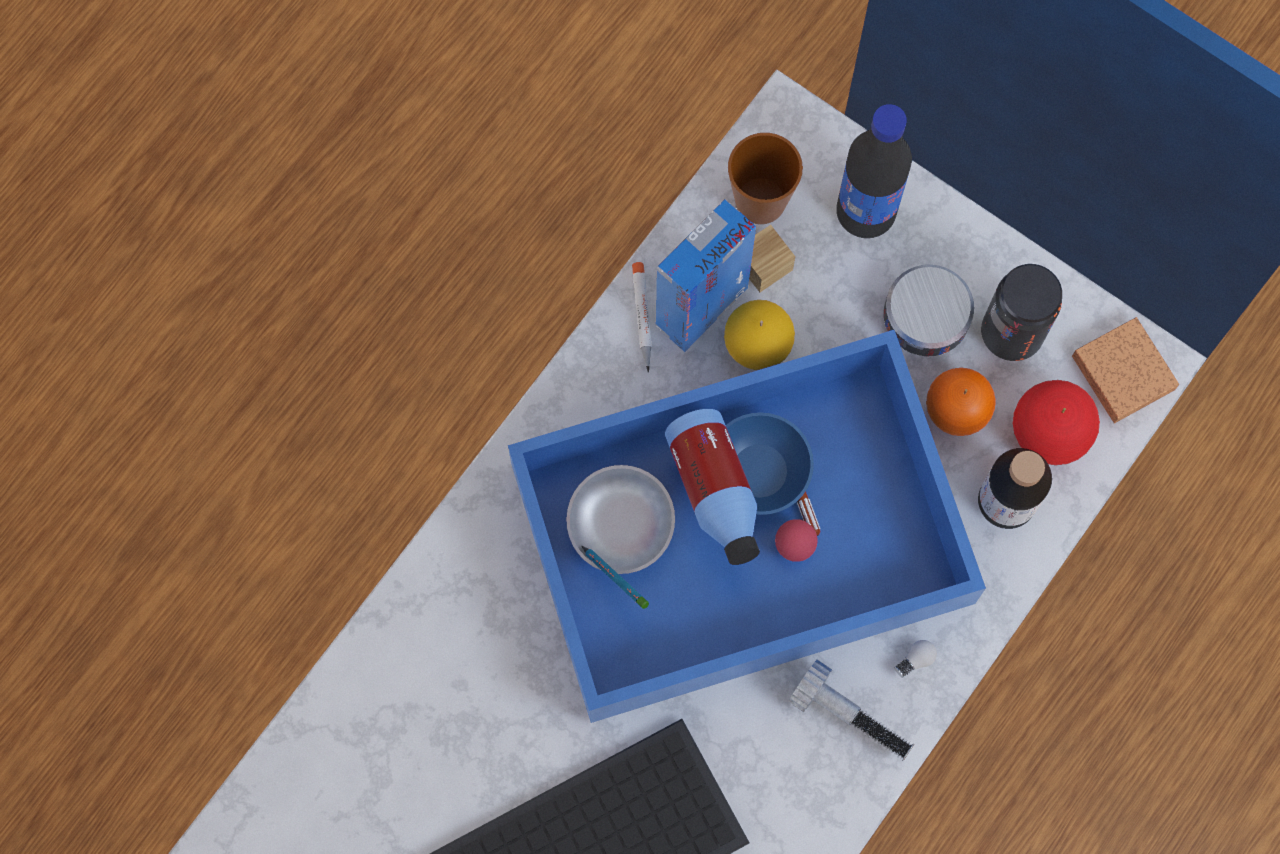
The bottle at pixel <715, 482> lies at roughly 2.23 metres from the camera.
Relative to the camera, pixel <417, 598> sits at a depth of 2.31 metres.
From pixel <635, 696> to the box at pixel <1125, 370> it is 0.57 metres.
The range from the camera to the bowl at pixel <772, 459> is 2.33 metres.
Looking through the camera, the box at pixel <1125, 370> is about 2.35 metres away.
